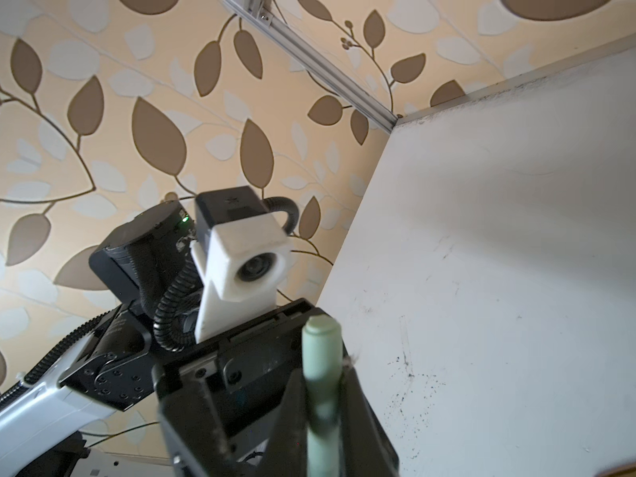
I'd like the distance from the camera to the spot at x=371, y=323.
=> Approx. 48.9 cm
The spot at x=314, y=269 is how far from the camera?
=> Approx. 76.2 cm
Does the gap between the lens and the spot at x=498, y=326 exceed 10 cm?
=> Yes
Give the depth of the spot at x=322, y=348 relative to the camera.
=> Approx. 8.0 cm
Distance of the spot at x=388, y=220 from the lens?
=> Approx. 56.0 cm
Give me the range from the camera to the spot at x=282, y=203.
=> Approx. 13.8 cm
